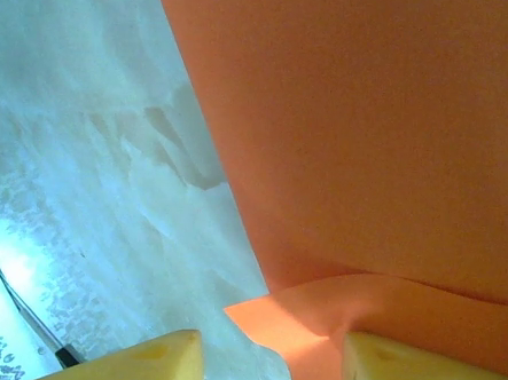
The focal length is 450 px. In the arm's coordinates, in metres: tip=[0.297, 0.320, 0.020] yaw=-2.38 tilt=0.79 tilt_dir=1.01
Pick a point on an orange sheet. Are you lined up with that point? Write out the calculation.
Orange sheet: pixel (414, 71)
Spot straight below the gripper: (292, 339)
Offset right in the picture ≈ 0.013 m
Offset up in the picture ≈ 0.061 m
Picture right, in the arm's axes = (cos(yaw), sin(yaw)) = (cos(-2.38), sin(-2.38)) = (-0.724, -0.690)
Picture up, in the arm's axes = (-sin(yaw), cos(yaw)) = (0.690, -0.724)
Move = offset right · picture right + offset up · picture up = 0.013 · (-0.724, -0.690) + 0.061 · (0.690, -0.724) = (0.033, -0.053) m
Goal = tip + move = (0.297, 0.320) + (0.033, -0.053) = (0.330, 0.267) m
Length of the move = √(0.033² + (-0.053)²) = 0.062 m
Lined up (within 0.02 m)? 0.062 ≥ 0.02, so no
